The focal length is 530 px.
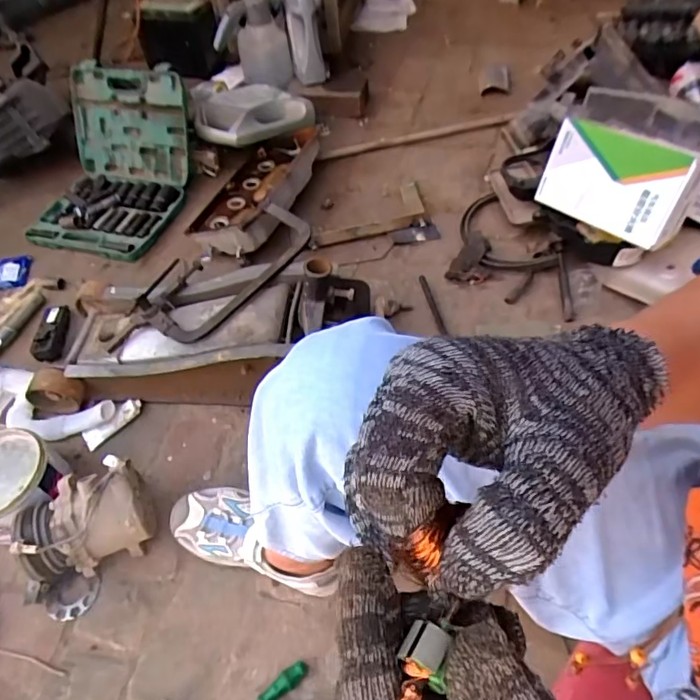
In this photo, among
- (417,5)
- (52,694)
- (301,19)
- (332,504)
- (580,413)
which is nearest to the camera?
(580,413)

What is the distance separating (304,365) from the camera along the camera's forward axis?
1.173ft

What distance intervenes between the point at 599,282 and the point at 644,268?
0.081 meters

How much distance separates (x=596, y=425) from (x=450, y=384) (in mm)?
51

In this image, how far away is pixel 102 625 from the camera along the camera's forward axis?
2.421ft

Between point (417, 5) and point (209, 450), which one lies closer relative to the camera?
point (209, 450)

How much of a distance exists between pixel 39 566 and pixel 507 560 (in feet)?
2.557

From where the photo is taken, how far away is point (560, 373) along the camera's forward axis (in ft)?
0.597

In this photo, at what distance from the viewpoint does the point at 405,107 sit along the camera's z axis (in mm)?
1534

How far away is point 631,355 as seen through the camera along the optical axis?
0.208 meters

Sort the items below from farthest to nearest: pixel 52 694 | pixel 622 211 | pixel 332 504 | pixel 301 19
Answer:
pixel 301 19 > pixel 622 211 > pixel 52 694 > pixel 332 504

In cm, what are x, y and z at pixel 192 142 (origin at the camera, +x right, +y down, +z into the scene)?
(-40.4, -53.1, 135.4)

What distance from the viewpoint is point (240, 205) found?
126.4 cm

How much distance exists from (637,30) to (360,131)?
77.4 centimetres

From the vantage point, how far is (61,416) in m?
0.923

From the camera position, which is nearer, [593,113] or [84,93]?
[593,113]

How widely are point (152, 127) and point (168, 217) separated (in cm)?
24.7

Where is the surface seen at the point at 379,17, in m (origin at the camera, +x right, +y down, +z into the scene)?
(0.112, -1.270, 2.018)

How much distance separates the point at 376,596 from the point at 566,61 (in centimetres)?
154.4

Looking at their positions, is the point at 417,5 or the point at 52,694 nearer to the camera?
the point at 52,694

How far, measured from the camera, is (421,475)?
16.4cm

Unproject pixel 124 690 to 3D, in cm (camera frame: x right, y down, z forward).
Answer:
(-29.1, 44.0, 68.3)

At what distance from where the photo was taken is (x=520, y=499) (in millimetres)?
154
